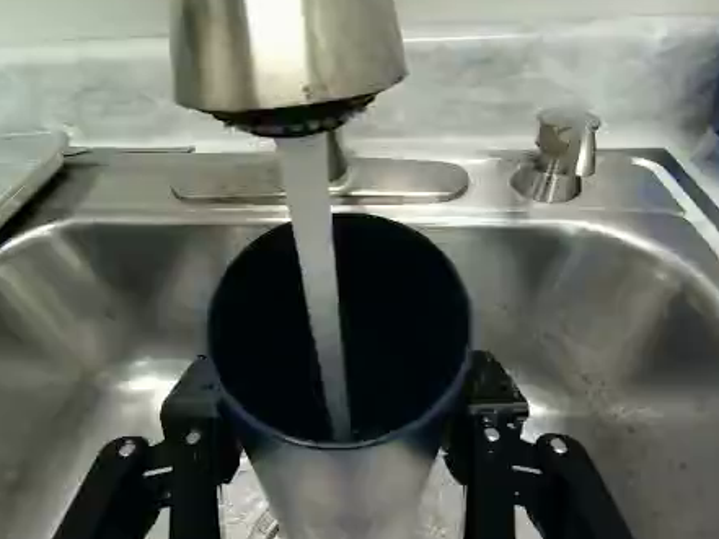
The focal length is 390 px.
**Question:** Where should a robot be, right or left of the soap pump, to pull it away from the side edge of the picture it's nearest? Answer in JSON.
**Answer:** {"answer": "left"}

**Question:** Taking error as where the robot ended minus where it should be, in image x increasing rightward: if it should be at the soap pump but ended at the metal cup, is the error negative or positive? Answer in JSON.
**Answer:** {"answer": "negative"}

**Question:** Sliding a ruler held flat across the picture from its bottom edge upward, which of the metal cup or the soap pump does the ruler reach first? Answer in JSON.
**Answer:** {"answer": "the metal cup"}

**Question:** Suppose the picture is drawn on a screen starting at its bottom row. Which shows up first, the metal cup or the soap pump? Answer in JSON.
**Answer:** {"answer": "the metal cup"}

